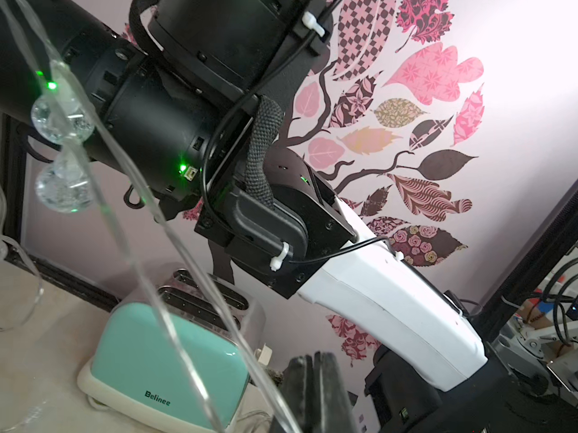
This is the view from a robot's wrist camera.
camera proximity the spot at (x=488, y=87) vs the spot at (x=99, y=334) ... the spot at (x=488, y=87)
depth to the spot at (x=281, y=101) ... 16.5 cm
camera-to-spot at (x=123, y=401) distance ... 53.5 cm
